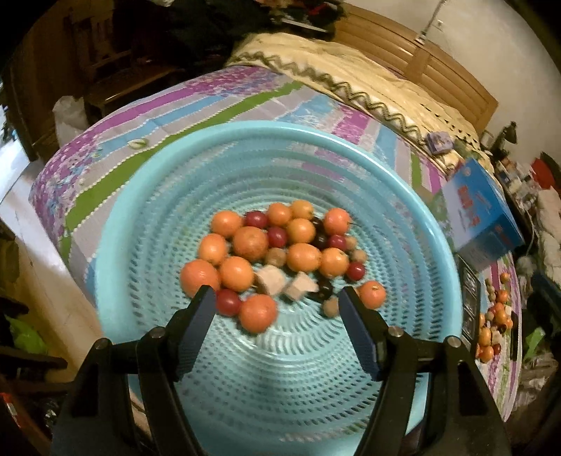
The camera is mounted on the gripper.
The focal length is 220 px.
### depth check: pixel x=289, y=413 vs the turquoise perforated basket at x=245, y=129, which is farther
turquoise perforated basket at x=245, y=129

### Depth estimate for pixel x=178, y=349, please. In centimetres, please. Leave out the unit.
6.5

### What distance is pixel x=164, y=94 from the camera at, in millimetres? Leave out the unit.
430

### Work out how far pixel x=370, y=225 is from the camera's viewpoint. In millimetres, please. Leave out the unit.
295

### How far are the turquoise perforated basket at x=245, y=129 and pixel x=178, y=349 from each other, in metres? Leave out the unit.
0.233

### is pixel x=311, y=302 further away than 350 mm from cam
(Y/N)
N.

